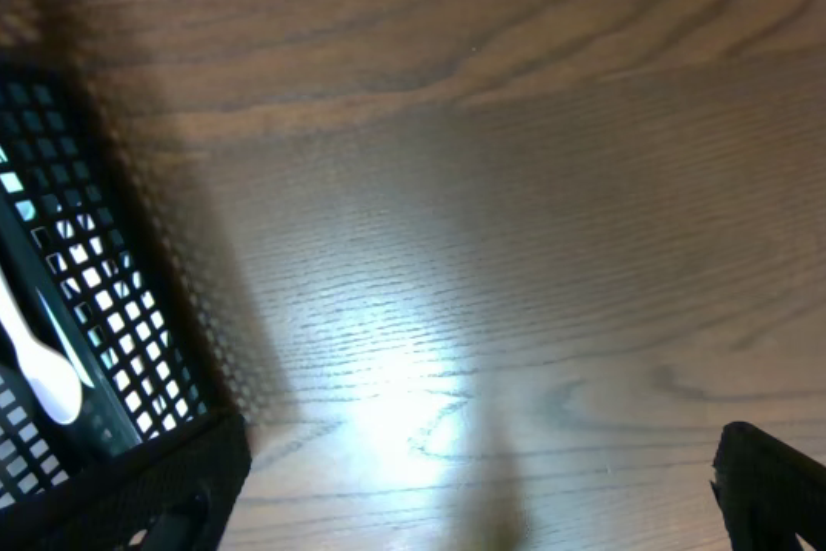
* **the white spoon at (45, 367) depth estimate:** 29.4 centimeters
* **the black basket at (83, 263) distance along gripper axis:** 13.9 centimeters
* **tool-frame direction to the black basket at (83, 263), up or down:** down
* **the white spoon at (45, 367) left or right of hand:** left
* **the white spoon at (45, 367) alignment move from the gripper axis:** left 25.8 centimeters / down 10.2 centimeters
